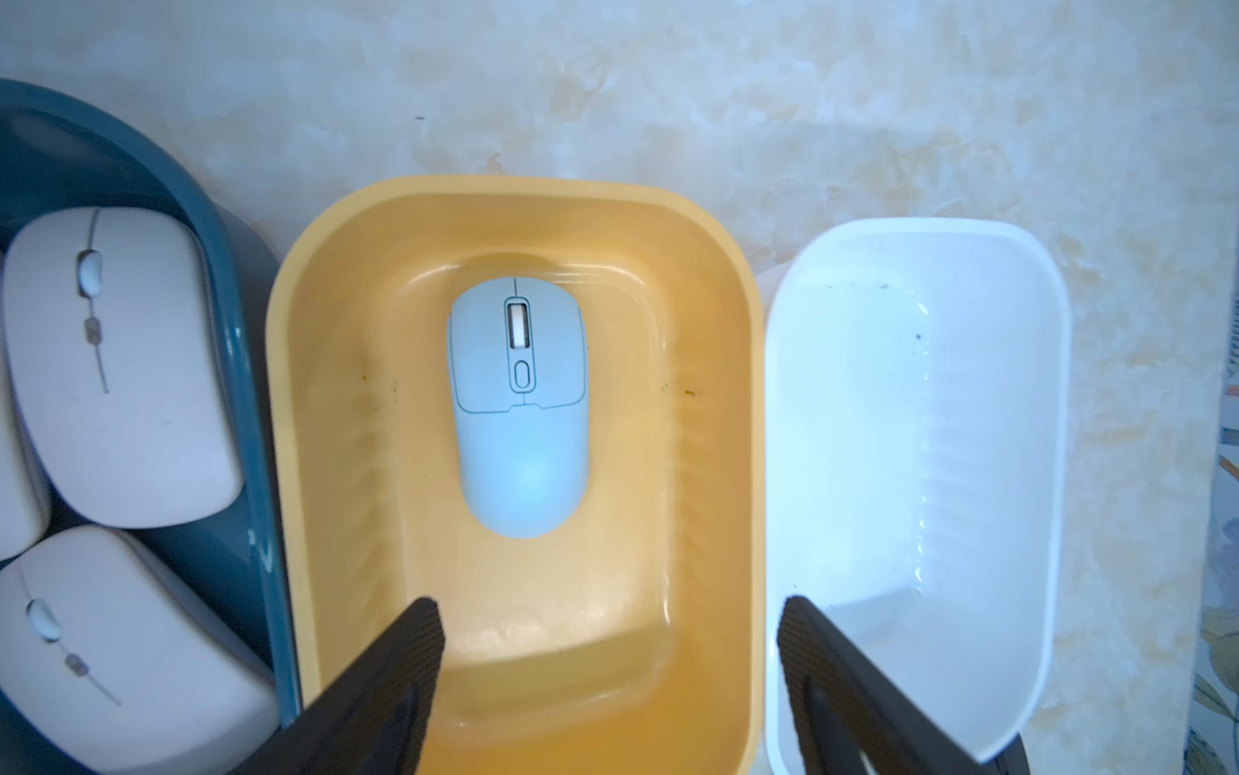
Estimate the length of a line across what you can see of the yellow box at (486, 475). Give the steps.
True size ≈ 16.2 cm
Edge pixels: (279, 475), (763, 475)
Apparent size = 763 - 279 = 484 px
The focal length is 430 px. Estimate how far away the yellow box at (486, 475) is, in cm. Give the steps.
Distance = focal length × true size / apparent size = 430 × 16.2 / 484 = 14.4 cm
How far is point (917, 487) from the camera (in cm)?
26.9
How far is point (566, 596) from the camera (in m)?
0.22
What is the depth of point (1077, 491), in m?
0.31
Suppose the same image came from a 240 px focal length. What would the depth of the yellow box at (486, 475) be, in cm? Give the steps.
Distance = focal length × true size / apparent size = 240 × 16.2 / 484 = 8.0 cm
